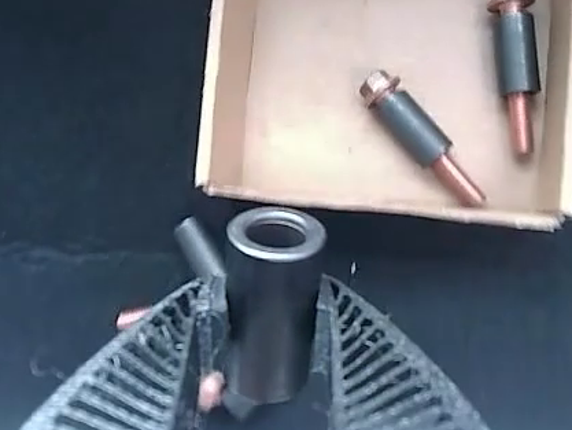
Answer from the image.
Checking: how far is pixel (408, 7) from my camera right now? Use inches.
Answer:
11.6
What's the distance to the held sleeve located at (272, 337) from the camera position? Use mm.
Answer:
121
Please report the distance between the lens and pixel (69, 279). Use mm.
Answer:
335
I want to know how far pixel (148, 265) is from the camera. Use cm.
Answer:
32.5
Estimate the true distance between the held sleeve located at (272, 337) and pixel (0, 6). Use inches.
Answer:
12.2
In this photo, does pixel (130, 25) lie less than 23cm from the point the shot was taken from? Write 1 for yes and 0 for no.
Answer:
0
